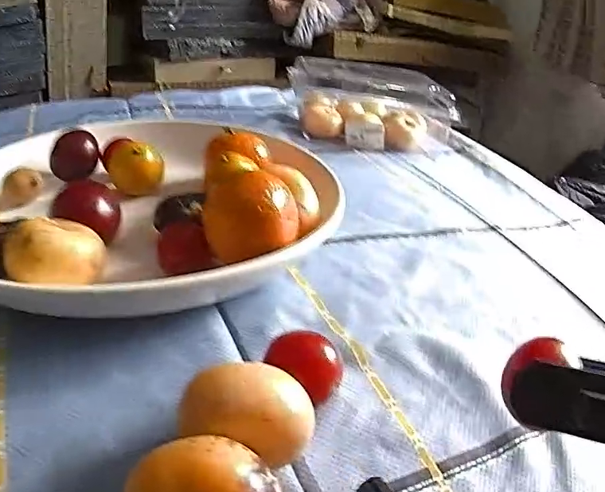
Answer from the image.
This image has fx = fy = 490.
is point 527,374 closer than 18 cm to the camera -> Yep.
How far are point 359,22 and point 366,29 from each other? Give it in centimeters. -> roughly 2.9 cm
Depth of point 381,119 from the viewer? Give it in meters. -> The camera is 0.536 m from point 381,119.
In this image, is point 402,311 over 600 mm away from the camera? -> Nope.
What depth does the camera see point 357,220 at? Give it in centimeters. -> It's roughly 35.1 cm from the lens.
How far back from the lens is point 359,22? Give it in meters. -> Around 1.355 m.
